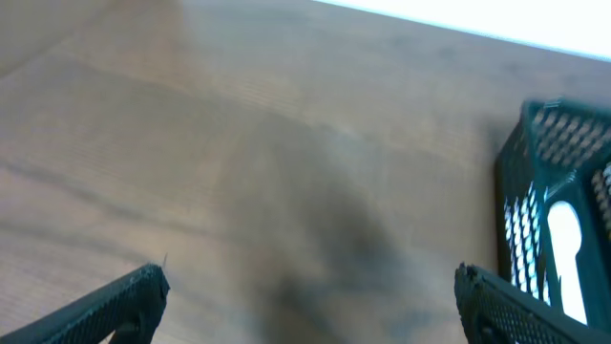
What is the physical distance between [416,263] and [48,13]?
72.2 cm

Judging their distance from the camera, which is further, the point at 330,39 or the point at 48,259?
the point at 330,39

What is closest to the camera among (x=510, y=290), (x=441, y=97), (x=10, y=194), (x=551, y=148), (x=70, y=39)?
(x=510, y=290)

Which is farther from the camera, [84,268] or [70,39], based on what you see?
[70,39]

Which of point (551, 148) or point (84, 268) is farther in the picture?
point (551, 148)

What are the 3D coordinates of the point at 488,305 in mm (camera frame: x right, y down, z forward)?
(46, 34, 79)

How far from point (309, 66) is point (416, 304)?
1.208ft

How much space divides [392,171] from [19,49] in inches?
23.59

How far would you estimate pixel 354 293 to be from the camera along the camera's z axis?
0.944 ft

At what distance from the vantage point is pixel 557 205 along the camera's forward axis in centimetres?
35.1

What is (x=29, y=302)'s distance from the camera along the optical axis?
0.270 meters

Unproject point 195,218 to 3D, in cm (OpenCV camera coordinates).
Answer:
(-11.8, 4.8, 32.5)

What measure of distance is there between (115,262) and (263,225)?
0.145 metres

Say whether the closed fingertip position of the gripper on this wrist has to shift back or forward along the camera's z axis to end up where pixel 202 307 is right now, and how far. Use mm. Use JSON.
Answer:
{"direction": "forward", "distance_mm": 179}

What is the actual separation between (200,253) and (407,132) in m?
0.295

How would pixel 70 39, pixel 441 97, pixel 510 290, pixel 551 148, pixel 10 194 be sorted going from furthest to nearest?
pixel 70 39, pixel 441 97, pixel 551 148, pixel 10 194, pixel 510 290

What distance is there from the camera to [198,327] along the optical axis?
26.5 cm

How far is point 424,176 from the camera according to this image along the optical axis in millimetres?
372

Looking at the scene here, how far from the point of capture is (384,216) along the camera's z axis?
1.107 feet

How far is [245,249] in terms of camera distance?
0.308 meters

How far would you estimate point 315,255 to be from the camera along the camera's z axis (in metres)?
0.308

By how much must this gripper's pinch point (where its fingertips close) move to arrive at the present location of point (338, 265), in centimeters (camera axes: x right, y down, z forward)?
(3.1, 5.7, 20.8)

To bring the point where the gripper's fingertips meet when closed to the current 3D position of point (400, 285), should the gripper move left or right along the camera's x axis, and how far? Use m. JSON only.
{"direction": "right", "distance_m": 0.089}

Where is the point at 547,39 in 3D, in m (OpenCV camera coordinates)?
(0.435, -0.241, 0.557)

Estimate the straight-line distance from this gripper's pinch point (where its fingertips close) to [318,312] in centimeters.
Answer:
20.3

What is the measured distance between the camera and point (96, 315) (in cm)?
6.8

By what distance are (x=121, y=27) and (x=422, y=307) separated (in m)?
0.626
